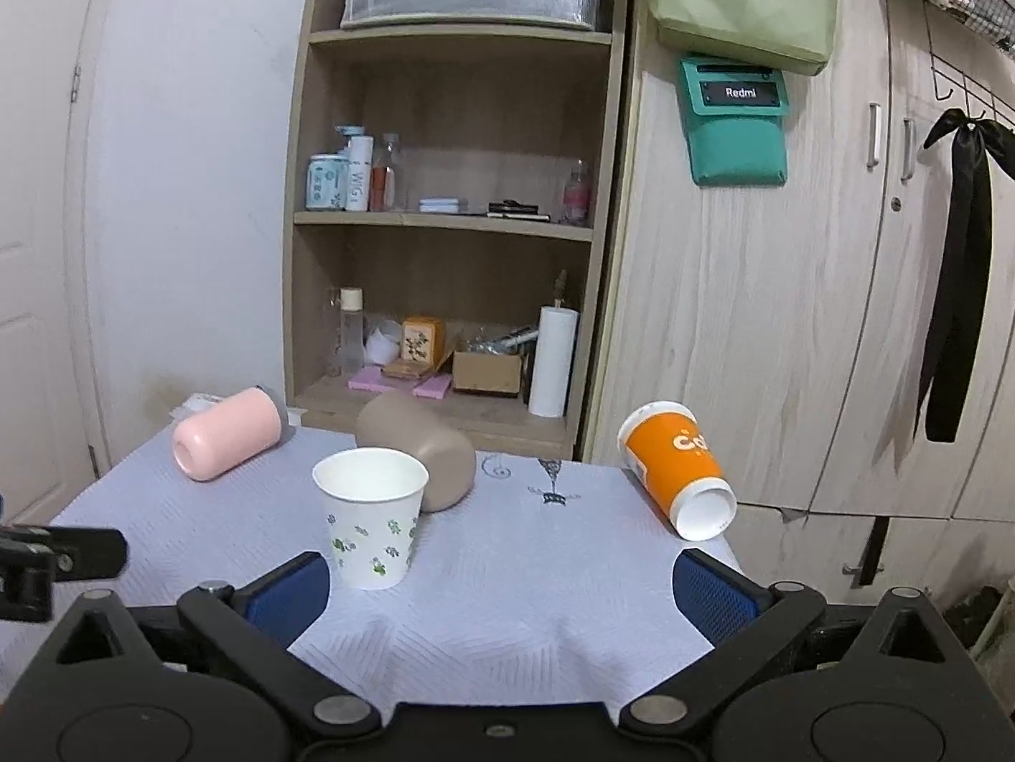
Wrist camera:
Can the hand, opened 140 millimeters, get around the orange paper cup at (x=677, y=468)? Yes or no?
yes
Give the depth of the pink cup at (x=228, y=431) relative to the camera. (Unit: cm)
43.5 centimeters
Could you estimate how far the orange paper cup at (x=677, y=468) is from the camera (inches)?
17.5 inches
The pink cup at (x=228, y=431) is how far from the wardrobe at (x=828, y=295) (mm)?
746 millimeters
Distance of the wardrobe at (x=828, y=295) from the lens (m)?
0.622 meters
